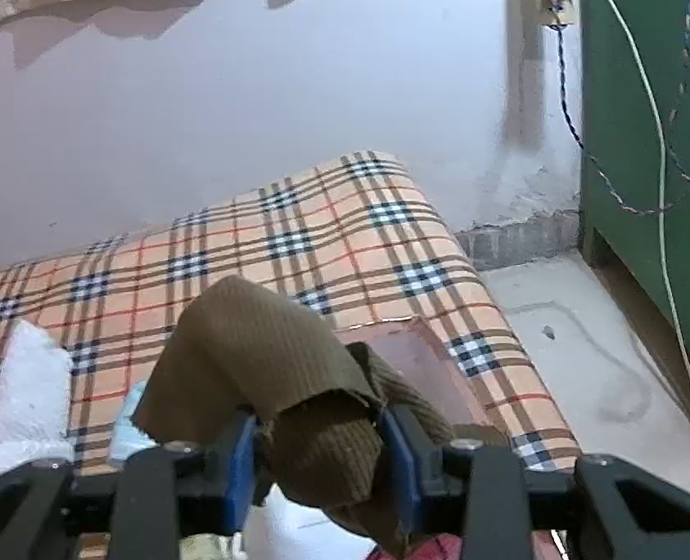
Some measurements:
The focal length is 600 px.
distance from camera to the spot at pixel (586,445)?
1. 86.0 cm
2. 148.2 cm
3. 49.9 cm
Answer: 1. 86.0 cm
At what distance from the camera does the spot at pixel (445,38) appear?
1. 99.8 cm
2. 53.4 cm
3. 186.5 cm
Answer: 1. 99.8 cm
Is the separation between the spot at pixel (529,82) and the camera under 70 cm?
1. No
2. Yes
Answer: 1. No
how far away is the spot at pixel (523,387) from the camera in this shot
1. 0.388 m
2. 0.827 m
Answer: 1. 0.388 m
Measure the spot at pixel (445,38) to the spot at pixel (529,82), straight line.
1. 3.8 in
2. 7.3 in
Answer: 2. 7.3 in
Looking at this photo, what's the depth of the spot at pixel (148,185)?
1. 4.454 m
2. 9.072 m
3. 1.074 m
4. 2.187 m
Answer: 3. 1.074 m
